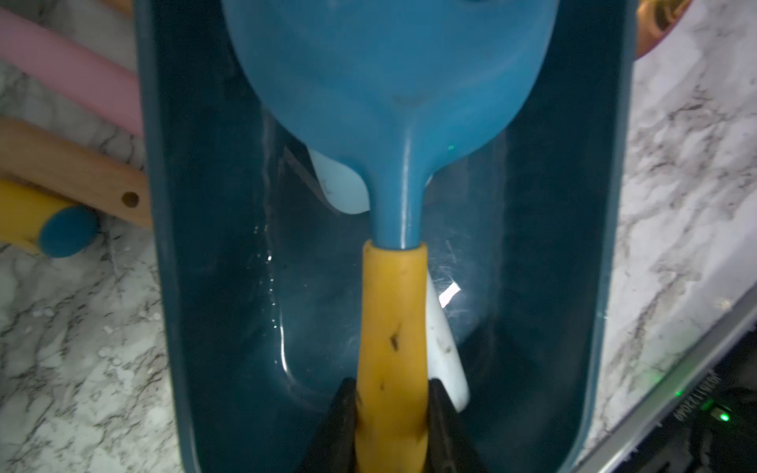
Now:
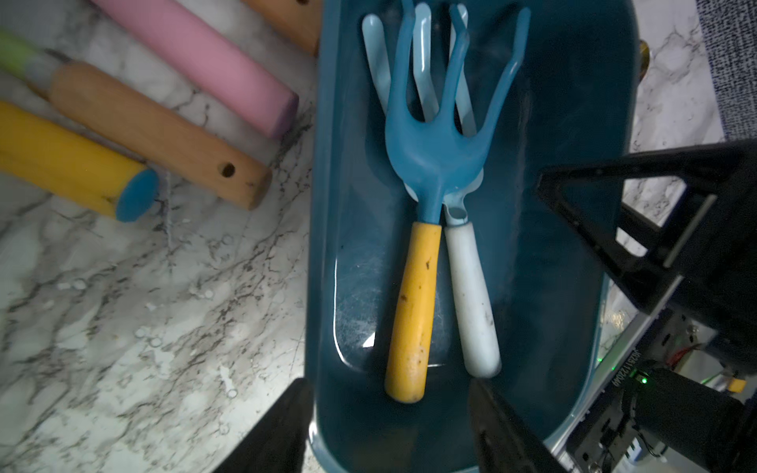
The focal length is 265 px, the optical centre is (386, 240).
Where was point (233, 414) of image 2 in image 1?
hidden
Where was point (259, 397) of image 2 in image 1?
hidden
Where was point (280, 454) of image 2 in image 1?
on the gripper
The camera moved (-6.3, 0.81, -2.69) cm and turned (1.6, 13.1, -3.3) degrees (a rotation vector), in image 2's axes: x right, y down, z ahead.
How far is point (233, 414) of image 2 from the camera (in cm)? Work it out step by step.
Same point in image 1: hidden, so can't triangulate
Depth by eye ≈ 14.7 cm
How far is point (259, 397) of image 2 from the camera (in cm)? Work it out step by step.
Same point in image 1: hidden, so can't triangulate
Depth by eye ≈ 15.1 cm
